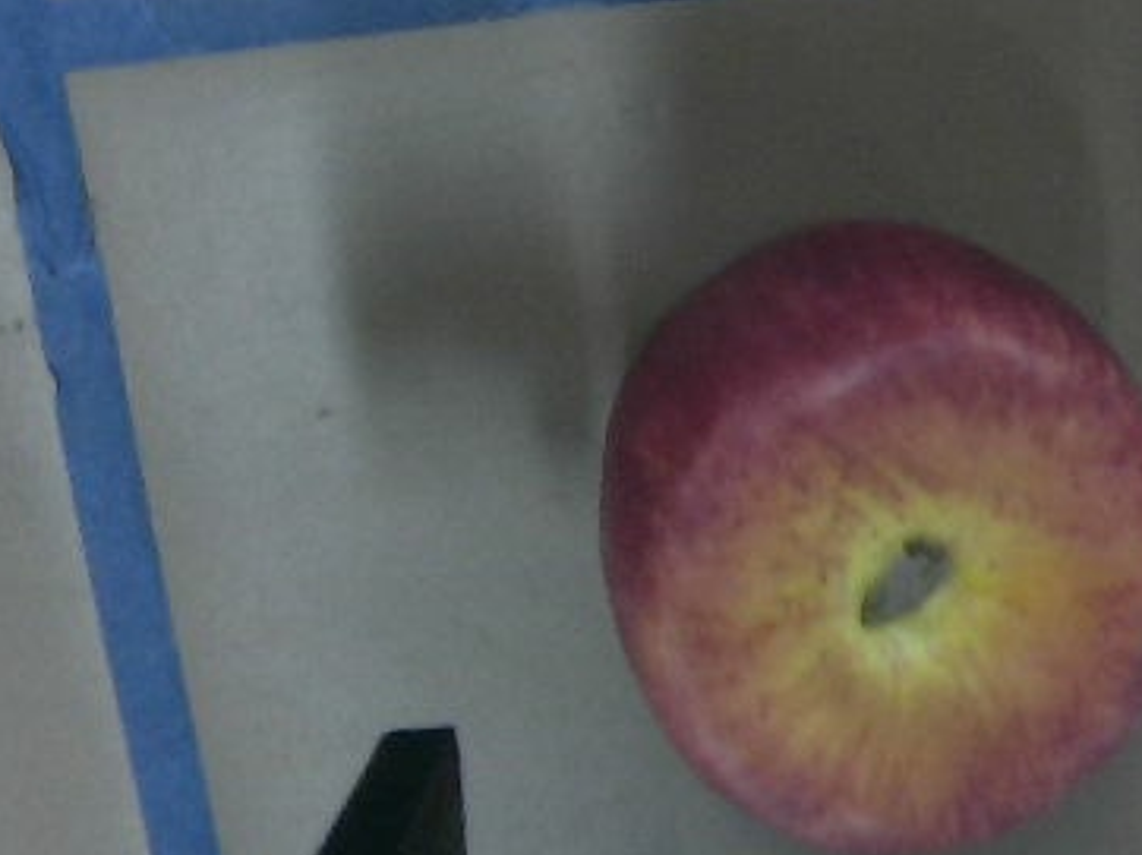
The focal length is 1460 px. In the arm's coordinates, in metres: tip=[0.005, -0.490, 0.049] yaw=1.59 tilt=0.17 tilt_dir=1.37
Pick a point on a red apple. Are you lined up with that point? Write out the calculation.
Red apple: pixel (891, 537)
Spot straight below the gripper: (877, 712)
Offset right in the image: about 0.002 m
Offset up in the image: about 0.020 m
Image right, in the arm's axes = (cos(yaw), sin(yaw)) = (cos(1.59), sin(1.59)) = (-0.019, 1.000)
Image up, in the arm's axes = (-sin(yaw), cos(yaw)) = (-1.000, -0.019)
Move = offset right * image right + offset up * image up = 0.002 * (-0.019, 1.000) + 0.020 * (-1.000, -0.019) = (-0.020, 0.002) m
New position = tip + move = (0.005, -0.490) + (-0.020, 0.002) = (-0.015, -0.488) m
Length of the move = sqrt((-0.020)^2 + 0.002^2) = 0.02010 m
Lined up (within 0.02 m)? 0.02010 >= 0.02, so no
